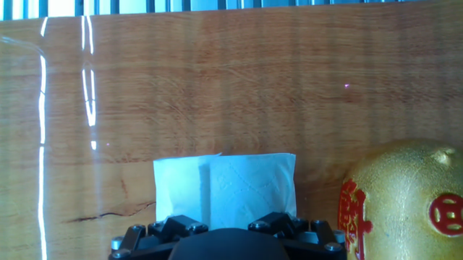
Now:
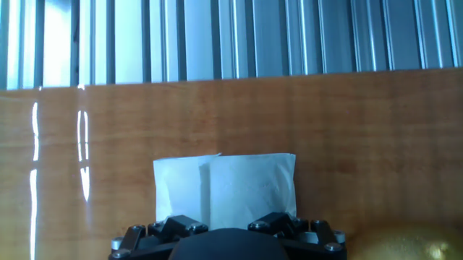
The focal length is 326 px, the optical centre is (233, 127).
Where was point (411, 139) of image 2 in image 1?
[418, 71]
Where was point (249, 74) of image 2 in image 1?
[254, 4]
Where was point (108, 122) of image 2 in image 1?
[112, 51]
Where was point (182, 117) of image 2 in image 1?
[186, 47]
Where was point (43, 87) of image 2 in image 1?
[48, 16]
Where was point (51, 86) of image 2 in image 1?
[57, 16]
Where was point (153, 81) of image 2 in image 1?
[157, 10]
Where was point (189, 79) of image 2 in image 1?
[192, 9]
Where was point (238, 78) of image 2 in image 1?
[243, 8]
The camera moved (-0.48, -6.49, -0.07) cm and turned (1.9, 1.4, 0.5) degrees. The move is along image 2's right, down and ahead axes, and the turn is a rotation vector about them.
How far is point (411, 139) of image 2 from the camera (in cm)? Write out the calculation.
Match in image 1: (418, 71)
Lens distortion: small
Without the rotation = (418, 71) rotated by (-1.9, -1.4, -0.5) degrees = (406, 81)
Disparity in y = 81 - 139 = -58 px
Pixels from centre = 81 - 127 = -46 px
Depth = (focal length × move down - pixels from centre × move ahead) / disparity = (326 × (-6.49) - (-46) × (-0.07)) / (-58) = (-2115.74 - 3.22) / (-58) = -2118.96 / (-58) = 36.5 cm
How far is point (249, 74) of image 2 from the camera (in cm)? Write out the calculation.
Match in image 1: (254, 4)
Lens distortion: small
Without the rotation = (254, 4) rotated by (-1.9, -1.4, -0.5) degrees = (245, 16)
Disparity in y = 16 - 74 = -58 px
Pixels from centre = 16 - 127 = -111 px
Depth = (focal length × move down - pixels from centre × move ahead) / disparity = (326 × (-6.49) - (-111) × (-0.07)) / (-58) = (-2115.74 - 7.77) / (-58) = -2123.51 / (-58) = 36.6 cm
